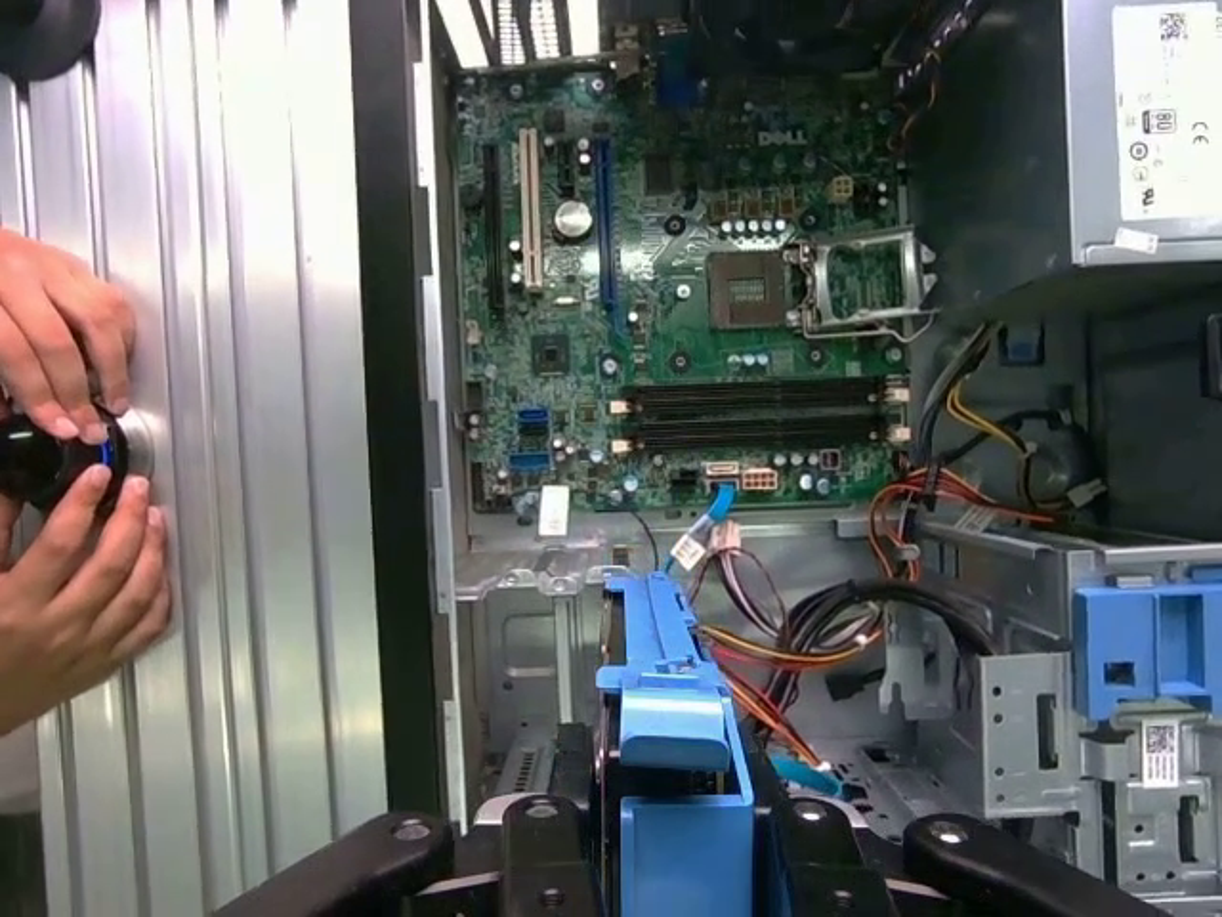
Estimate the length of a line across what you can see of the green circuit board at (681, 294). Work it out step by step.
Physical size ≈ 22.0 cm
Opposite edges: (678, 105), (686, 504)
Size in pixels = √((686 - 678)² + (504 - 105)²) = 399 px
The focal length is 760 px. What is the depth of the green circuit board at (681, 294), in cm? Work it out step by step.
Depth = focal length · physical size / size in pixels = 760 · 22.0 / 399 = 41.9 cm
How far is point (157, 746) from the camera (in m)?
0.441
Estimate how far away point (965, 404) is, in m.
0.427
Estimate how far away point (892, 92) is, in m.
0.412
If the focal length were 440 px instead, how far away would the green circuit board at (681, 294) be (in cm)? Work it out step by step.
Depth = focal length · physical size / size in pixels = 440 · 22.0 / 399 = 24.3 cm
